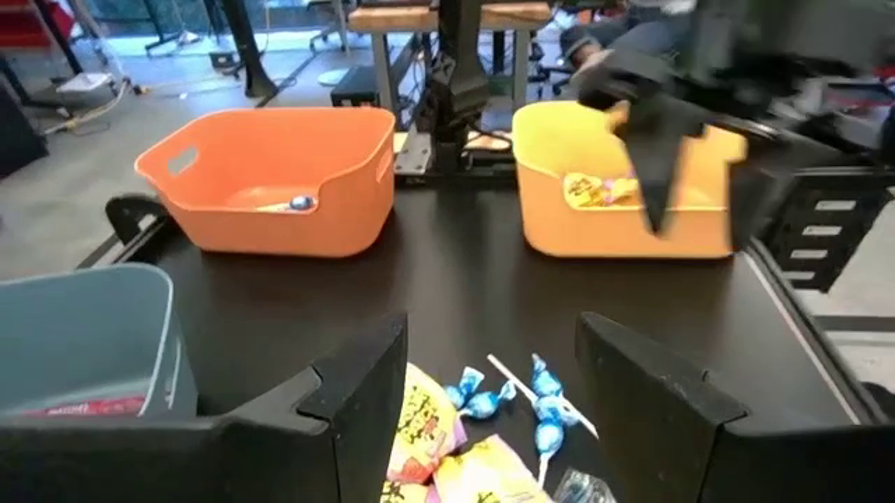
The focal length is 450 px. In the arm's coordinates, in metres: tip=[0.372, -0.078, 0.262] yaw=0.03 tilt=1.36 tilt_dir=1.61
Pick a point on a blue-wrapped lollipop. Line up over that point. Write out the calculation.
Blue-wrapped lollipop: at (457, 391)
Spot straight below the gripper: below the picture
Error right in the picture ≈ -0.015 m
Error up in the picture ≈ 0.172 m
Picture right, in the arm's axes = (cos(yaw), sin(yaw)) = (cos(0.03), sin(0.03)) = (1.000, 0.030)
Picture up, in the arm's axes = (-sin(yaw), cos(yaw)) = (-0.030, 1.000)
Move = error right · picture right + error up · picture up = -0.015 · (1.000, 0.030) + 0.172 · (-0.030, 1.000) = (-0.020, 0.172) m
Goal = tip + move = (0.372, -0.078) + (-0.020, 0.172) = (0.352, 0.094) m
Distance to move = √((-0.020)² + 0.172²) = 0.173 m
Lined up to begin with (within 0.02 m)? 0.173 ≥ 0.02, so no
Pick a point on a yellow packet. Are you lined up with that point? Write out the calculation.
Yellow packet: at (483, 475)
Spot straight below the gripper: below the picture
Error right in the picture ≈ 0.002 m
Error up in the picture ≈ 0.095 m
Picture right, in the arm's axes = (cos(yaw), sin(yaw)) = (cos(0.03), sin(0.03)) = (1.000, 0.030)
Picture up, in the arm's axes = (-sin(yaw), cos(yaw)) = (-0.030, 1.000)
Move = error right · picture right + error up · picture up = 0.002 · (1.000, 0.030) + 0.095 · (-0.030, 1.000) = (-0.001, 0.095) m
Goal = tip + move = (0.372, -0.078) + (-0.001, 0.095) = (0.371, 0.017) m
Distance to move = √((-0.001)² + 0.095²) = 0.095 m
Lined up (within 0.02 m)? 0.095 ≥ 0.02, so no
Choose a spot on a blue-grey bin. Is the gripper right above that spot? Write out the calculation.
Blue-grey bin: at (91, 341)
Spot straight below the gripper: below the picture
Error right in the picture ≈ -0.316 m
Error up in the picture ≈ 0.194 m
Picture right, in the arm's axes = (cos(yaw), sin(yaw)) = (cos(0.03), sin(0.03)) = (1.000, 0.030)
Picture up, in the arm's axes = (-sin(yaw), cos(yaw)) = (-0.030, 1.000)
Move = error right · picture right + error up · picture up = -0.316 · (1.000, 0.030) + 0.194 · (-0.030, 1.000) = (-0.322, 0.185) m
Goal = tip + move = (0.372, -0.078) + (-0.322, 0.185) = (0.050, 0.107) m
Distance to move = √((-0.322)² + 0.185²) = 0.371 m
Lined up (within 0.02 m)? 0.371 ≥ 0.02, so no
